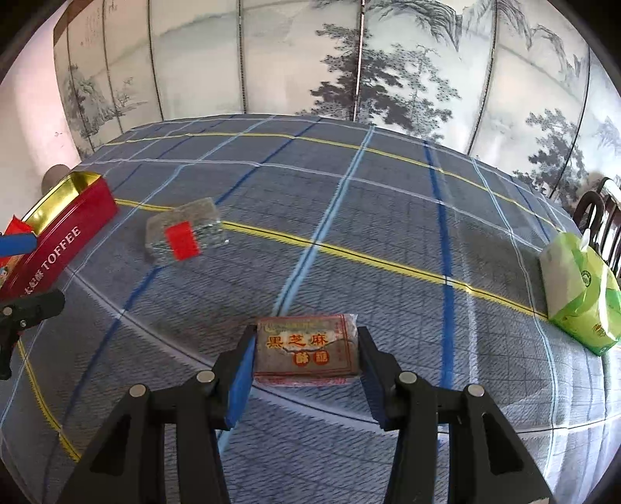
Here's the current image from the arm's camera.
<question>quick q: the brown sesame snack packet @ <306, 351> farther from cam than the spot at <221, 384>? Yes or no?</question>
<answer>Yes</answer>
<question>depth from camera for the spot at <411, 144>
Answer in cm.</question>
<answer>About 34.5 centimeters</answer>
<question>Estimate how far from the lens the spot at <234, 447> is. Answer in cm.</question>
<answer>About 8.8 centimeters</answer>
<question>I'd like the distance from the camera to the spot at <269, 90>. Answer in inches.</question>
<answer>About 30.3 inches</answer>
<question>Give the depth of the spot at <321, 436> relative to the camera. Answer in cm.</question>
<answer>About 9.4 centimeters</answer>
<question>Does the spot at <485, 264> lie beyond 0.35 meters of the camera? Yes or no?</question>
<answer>No</answer>
